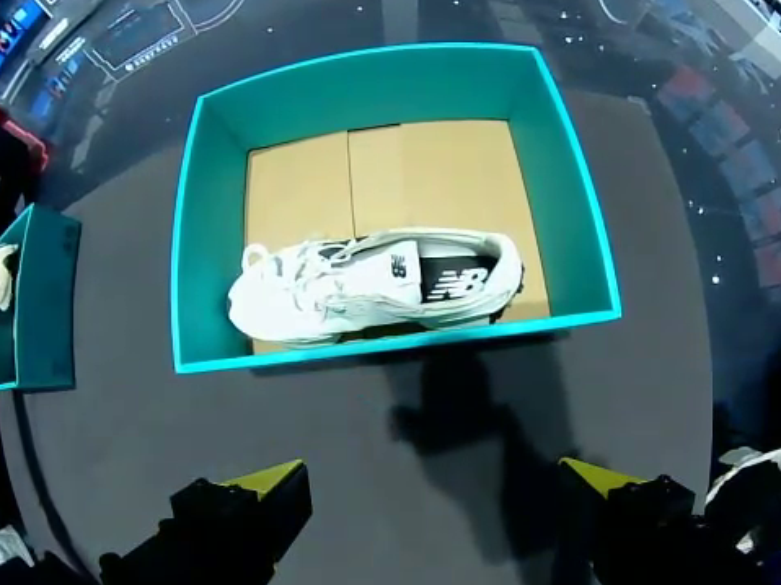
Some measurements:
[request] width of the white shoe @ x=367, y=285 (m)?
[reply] 0.077 meters
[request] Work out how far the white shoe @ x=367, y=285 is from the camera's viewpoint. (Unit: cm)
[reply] 27.5 centimeters
